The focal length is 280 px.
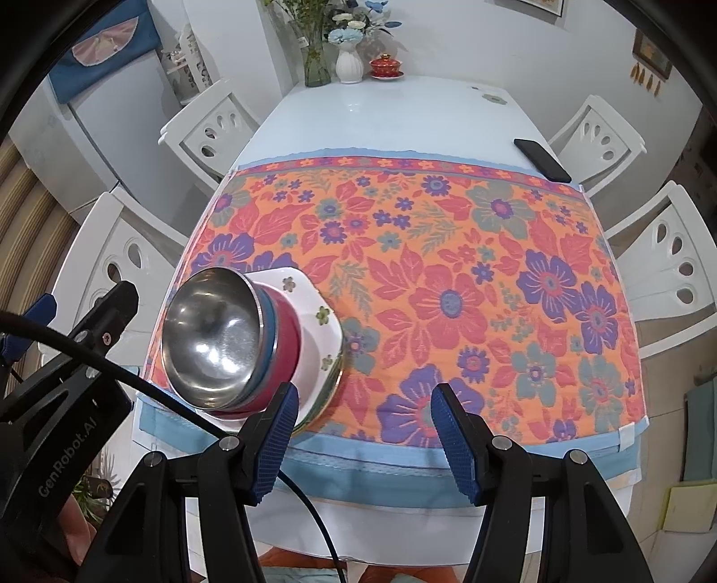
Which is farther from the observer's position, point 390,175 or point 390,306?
point 390,175

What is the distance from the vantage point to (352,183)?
42.8cm

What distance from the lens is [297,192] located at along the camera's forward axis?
17.00 inches

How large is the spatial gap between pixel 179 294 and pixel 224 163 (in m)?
0.567

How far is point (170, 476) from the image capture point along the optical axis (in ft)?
0.201

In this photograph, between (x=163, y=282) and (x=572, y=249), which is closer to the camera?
(x=572, y=249)

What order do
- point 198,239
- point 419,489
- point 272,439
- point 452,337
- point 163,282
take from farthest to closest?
1. point 163,282
2. point 198,239
3. point 452,337
4. point 419,489
5. point 272,439

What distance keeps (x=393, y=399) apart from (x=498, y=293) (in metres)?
0.191

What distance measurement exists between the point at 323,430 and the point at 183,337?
0.566 feet

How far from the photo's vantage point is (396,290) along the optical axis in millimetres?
342

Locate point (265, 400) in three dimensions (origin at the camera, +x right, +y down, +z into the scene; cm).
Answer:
(-7.8, 6.7, 21.1)

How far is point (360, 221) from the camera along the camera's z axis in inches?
15.46

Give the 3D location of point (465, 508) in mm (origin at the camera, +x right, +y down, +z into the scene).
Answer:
(116, 209, 236)

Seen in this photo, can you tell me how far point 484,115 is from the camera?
0.548 m

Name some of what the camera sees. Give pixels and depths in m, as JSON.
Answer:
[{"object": "red bowl", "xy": [282, 354], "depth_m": 0.209}, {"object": "flowered plate", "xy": [320, 323], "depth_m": 0.290}]

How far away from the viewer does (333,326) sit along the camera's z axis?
278 mm

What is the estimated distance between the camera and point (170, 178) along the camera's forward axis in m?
0.871

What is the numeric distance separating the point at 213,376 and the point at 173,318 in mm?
68
